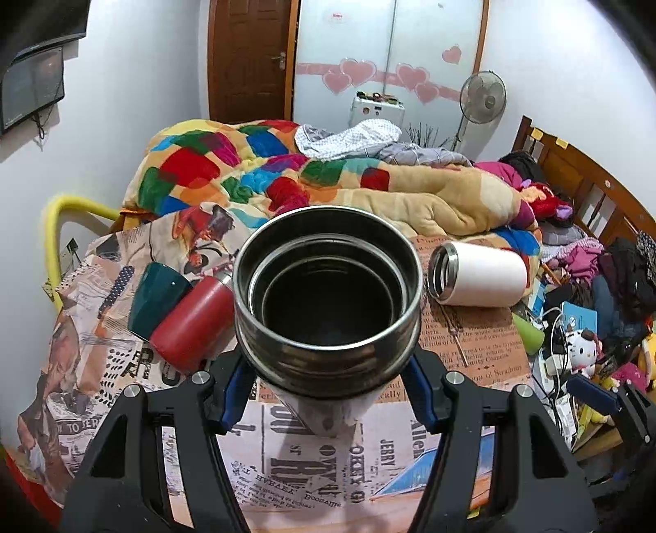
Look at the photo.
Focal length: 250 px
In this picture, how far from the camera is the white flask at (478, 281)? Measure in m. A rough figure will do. It's roughly 0.27 m from the lens.
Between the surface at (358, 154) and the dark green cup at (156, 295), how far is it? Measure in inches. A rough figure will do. Straight line: 28 in.
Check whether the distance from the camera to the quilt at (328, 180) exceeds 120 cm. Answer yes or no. No
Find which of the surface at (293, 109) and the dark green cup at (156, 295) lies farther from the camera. the surface at (293, 109)
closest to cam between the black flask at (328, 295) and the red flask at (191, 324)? The black flask, I think.
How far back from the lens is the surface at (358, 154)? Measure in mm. It's 764 mm away.
